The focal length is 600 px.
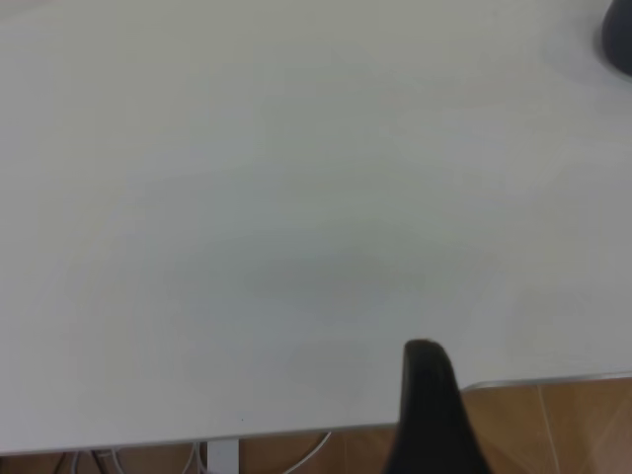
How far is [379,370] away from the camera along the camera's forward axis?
464 millimetres

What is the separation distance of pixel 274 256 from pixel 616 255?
0.281 m

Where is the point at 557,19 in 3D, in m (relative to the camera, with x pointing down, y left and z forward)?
(-0.224, -0.233, 0.608)

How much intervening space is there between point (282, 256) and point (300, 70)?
0.199m

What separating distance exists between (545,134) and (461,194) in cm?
10.0

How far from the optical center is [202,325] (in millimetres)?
484

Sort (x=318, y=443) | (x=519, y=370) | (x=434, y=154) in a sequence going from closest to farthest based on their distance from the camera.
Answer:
1. (x=519, y=370)
2. (x=434, y=154)
3. (x=318, y=443)

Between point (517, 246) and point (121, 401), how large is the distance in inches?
13.30

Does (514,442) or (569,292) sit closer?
(569,292)

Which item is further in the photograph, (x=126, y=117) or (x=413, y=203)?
(x=126, y=117)

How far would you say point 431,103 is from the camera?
0.570 metres

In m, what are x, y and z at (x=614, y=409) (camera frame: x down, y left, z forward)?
(0.368, -0.649, 1.358)

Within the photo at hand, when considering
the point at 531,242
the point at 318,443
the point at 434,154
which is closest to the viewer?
the point at 531,242

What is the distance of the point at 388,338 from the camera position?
475 millimetres

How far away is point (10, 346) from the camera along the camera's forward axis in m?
0.483

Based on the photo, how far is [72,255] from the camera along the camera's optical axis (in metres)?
0.514

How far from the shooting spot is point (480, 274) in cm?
49.5

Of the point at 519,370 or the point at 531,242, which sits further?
the point at 531,242

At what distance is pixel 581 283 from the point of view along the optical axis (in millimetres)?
488

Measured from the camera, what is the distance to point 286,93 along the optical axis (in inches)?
22.83

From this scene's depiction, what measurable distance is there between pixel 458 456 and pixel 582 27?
0.620 m

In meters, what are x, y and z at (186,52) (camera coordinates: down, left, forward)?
(-0.190, 0.136, 0.605)

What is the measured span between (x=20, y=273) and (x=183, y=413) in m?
0.187
